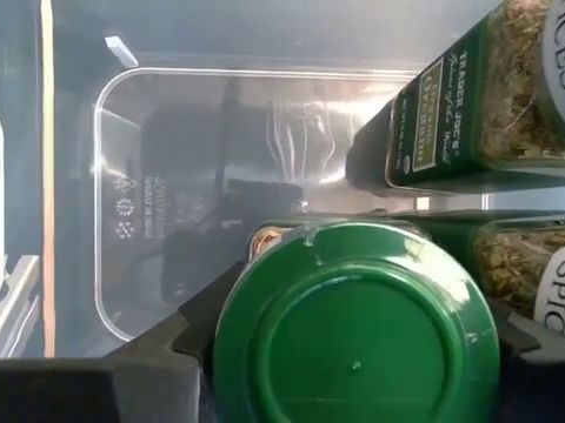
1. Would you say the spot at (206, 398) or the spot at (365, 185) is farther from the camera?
The spot at (365, 185)
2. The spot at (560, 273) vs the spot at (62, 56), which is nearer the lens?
The spot at (560, 273)
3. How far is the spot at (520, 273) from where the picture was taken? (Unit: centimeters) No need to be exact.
9 cm
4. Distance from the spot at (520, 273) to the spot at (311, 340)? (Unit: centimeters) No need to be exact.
6 cm
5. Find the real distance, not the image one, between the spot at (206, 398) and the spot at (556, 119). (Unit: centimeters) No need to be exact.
9 cm
